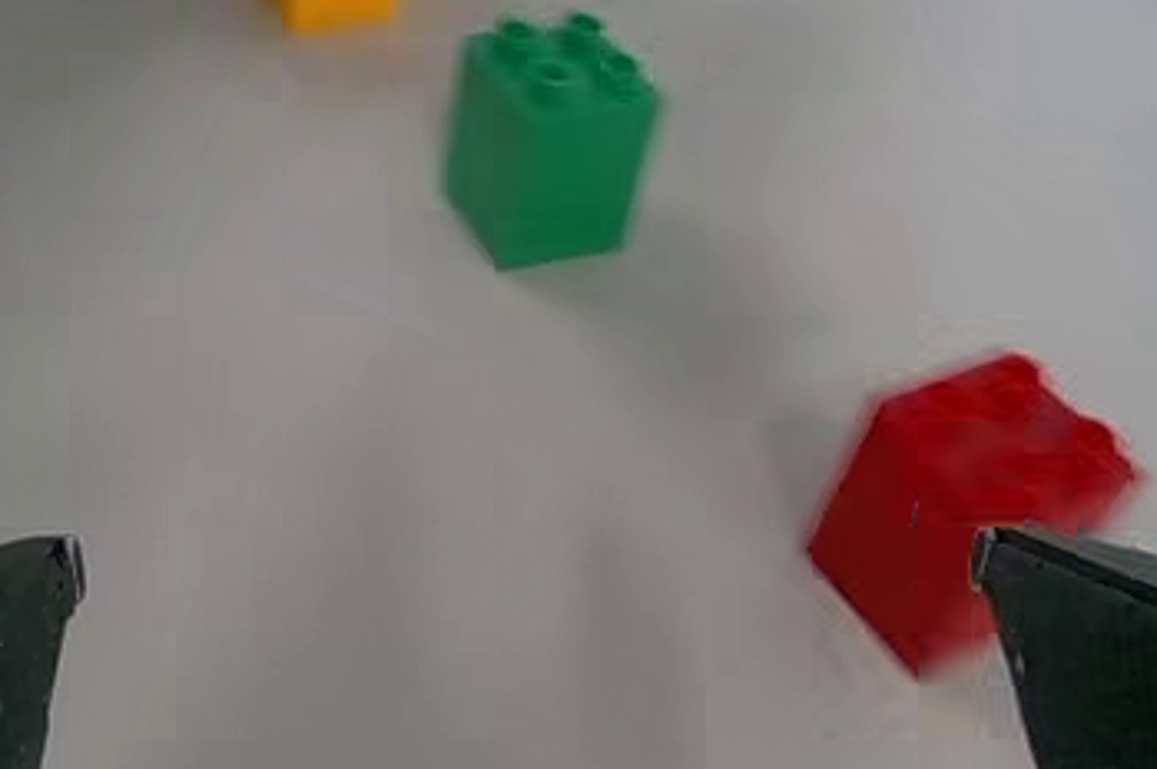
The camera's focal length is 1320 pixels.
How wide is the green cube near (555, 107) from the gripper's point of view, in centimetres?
4.0 cm

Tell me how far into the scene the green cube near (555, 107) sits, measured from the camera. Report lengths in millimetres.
250 mm

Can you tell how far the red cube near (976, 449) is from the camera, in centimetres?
20.0 cm

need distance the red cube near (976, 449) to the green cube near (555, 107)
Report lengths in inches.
4.1 in

